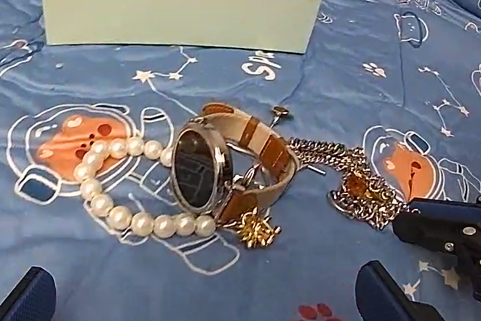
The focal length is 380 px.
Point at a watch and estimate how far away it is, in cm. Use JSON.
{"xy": [203, 181], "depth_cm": 16.1}
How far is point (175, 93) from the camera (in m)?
0.226
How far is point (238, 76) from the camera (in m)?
0.248
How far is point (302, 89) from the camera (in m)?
0.255
